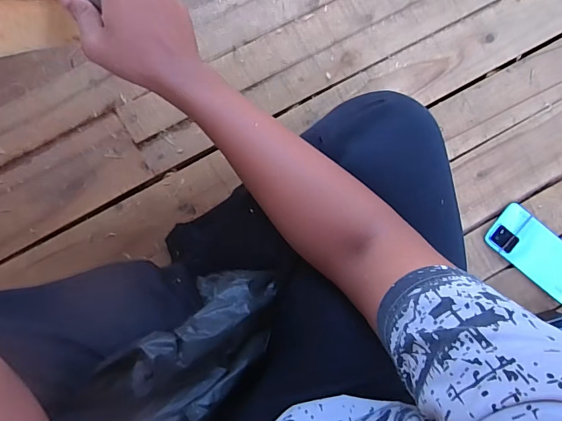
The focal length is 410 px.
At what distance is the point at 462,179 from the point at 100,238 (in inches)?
20.25

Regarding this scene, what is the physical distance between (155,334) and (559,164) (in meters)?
0.59

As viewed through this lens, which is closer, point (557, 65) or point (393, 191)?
point (393, 191)

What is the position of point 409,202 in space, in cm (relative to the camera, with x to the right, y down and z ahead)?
(13.7, -0.8, 42.0)

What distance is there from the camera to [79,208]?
0.62 metres

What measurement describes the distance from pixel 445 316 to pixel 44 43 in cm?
44.5

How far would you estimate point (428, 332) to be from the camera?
0.27 metres

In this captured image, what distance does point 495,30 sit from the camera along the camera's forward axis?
581mm

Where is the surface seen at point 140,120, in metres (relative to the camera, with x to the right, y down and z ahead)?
(-0.185, -0.122, 0.612)

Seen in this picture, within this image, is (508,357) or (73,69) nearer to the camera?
(508,357)

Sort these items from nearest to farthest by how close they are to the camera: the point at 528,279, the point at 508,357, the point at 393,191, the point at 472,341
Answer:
1. the point at 508,357
2. the point at 472,341
3. the point at 393,191
4. the point at 528,279

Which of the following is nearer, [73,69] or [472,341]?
[472,341]

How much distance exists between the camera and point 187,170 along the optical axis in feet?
2.00

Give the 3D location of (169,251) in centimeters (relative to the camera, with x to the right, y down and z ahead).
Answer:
(-14.6, 5.7, 59.5)

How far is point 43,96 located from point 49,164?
0.297 ft

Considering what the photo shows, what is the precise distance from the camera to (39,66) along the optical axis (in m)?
0.62

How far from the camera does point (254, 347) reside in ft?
1.47

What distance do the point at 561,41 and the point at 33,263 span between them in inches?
32.04

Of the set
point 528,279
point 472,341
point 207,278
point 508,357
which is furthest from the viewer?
point 528,279

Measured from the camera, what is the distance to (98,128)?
61.1cm

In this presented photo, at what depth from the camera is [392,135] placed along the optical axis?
1.388 feet

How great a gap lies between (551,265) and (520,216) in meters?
0.09

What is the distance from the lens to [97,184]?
610mm
